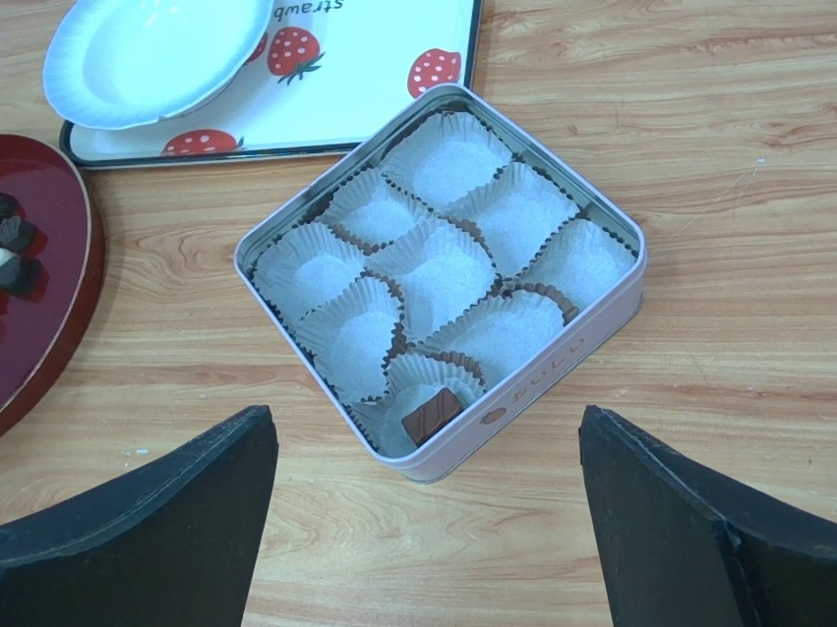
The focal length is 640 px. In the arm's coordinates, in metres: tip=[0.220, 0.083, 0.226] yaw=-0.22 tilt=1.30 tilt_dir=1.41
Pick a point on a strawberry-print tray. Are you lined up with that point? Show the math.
Strawberry-print tray: at (350, 57)
Spot straight below the gripper: (521, 538)
Error right in the image ≈ -0.110 m
Error up in the image ≈ 0.373 m
Image right, in the arm's axes = (cos(yaw), sin(yaw)) = (cos(-0.22), sin(-0.22)) = (0.976, -0.218)
Image up, in the arm's axes = (-sin(yaw), cos(yaw)) = (0.218, 0.976)
Move = error right * image right + error up * image up = -0.110 * (0.976, -0.218) + 0.373 * (0.218, 0.976) = (-0.026, 0.388) m
Target = tip + move = (0.220, 0.083) + (-0.026, 0.388) = (0.194, 0.471) m
Length of the move = sqrt((-0.026)^2 + 0.388^2) = 0.389 m
Lined up (within 0.02 m)? 0.389 >= 0.02, so no
